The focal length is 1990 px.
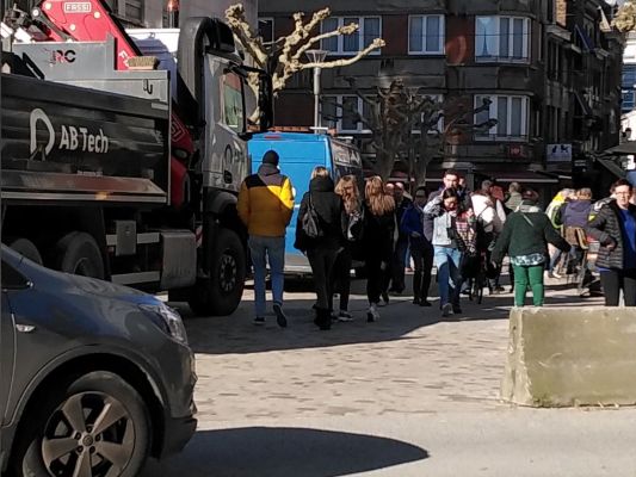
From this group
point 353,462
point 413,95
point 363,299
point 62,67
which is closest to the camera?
point 353,462

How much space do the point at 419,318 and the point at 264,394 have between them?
7082 mm

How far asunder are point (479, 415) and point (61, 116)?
4.46 metres

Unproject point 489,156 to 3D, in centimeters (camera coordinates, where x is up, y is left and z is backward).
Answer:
(304, -637, -7414)

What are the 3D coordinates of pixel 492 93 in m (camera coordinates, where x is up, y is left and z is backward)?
(5.40, -6.47, -74.27)

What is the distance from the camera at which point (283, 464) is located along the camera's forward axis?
8.93 metres

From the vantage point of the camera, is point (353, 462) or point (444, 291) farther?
point (444, 291)

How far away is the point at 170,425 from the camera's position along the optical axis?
307 inches

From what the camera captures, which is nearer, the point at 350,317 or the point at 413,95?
the point at 350,317

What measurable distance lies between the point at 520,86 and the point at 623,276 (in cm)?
5802

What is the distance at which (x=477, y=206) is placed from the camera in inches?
872

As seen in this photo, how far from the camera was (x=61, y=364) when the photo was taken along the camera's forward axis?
7310 mm

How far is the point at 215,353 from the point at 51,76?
3278mm

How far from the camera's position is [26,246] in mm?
13359

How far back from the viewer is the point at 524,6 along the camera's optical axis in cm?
7420

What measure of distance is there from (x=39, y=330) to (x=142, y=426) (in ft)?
2.21

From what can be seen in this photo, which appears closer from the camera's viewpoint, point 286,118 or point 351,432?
point 351,432

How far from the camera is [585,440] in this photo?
9766 millimetres

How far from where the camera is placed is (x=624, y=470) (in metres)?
8.82

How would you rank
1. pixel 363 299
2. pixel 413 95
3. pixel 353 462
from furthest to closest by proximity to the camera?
pixel 413 95 > pixel 363 299 > pixel 353 462

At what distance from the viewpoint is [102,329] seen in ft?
24.5

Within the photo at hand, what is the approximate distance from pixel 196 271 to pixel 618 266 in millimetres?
3701

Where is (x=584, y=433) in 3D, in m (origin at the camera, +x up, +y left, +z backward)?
(-0.98, -1.33, -10.02)
